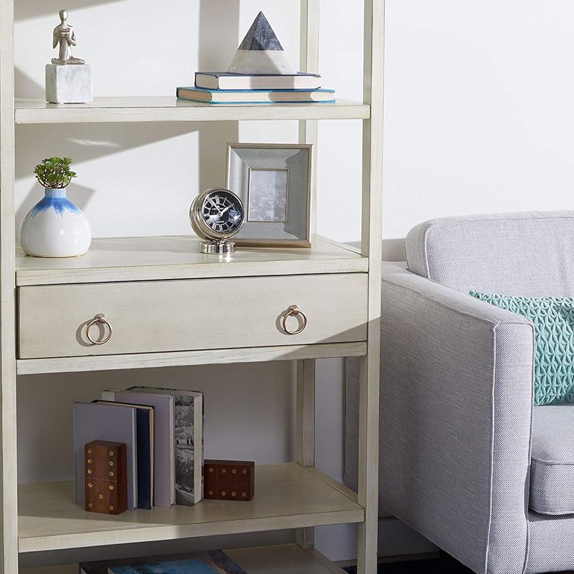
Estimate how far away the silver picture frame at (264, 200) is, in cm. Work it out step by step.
Edges: (268, 143), (268, 246)
Physical size: about 22.6 cm
Apparent size = 246 - 143 = 103 px
Focal length: about 1310 px
Distance = focal length * physical size / apparent size = 1310 * 22.6 / 103 = 287.4 cm
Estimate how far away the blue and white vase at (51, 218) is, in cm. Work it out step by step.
Edges: (19, 232), (91, 232)
Physical size: about 14.8 cm
Apparent size = 91 - 19 = 72 px
Distance = focal length * physical size / apparent size = 1310 * 14.8 / 72 = 269.3 cm
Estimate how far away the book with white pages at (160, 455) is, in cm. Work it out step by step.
Edges: (119, 390), (174, 504)
Physical size: about 27.2 cm
Apparent size = sqrt((174 - 119)^2 + (504 - 390)^2) = 127 px
Distance = focal length * physical size / apparent size = 1310 * 27.2 / 127 = 280.6 cm
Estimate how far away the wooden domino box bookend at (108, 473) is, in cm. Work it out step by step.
Edges: (105, 440), (105, 514)
Physical size: about 15.5 cm
Apparent size = 514 - 440 = 74 px
Distance = focal length * physical size / apparent size = 1310 * 15.5 / 74 = 274.4 cm
